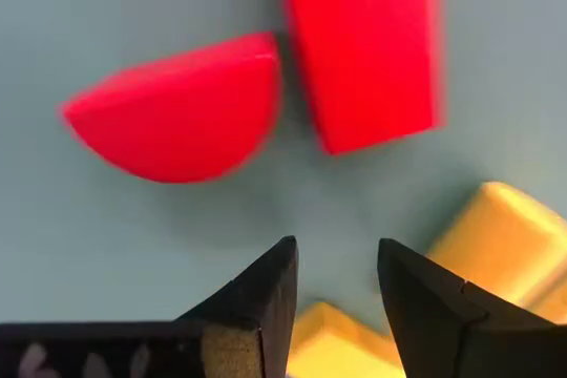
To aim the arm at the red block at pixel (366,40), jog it 0.002 m to the right and 0.061 m up.
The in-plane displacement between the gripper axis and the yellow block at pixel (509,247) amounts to 0.050 m to the right and 0.005 m up.
